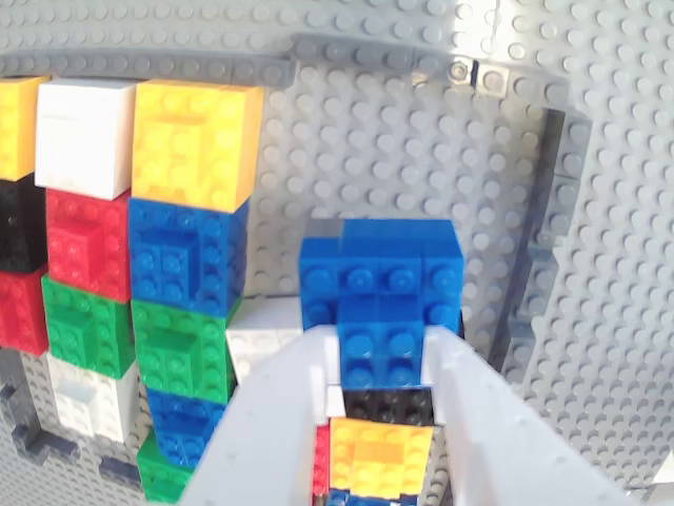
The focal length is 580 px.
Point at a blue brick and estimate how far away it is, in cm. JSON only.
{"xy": [379, 269], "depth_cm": 11.4}
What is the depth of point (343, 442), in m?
0.174
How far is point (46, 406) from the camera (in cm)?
21.4
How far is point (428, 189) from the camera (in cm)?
16.7
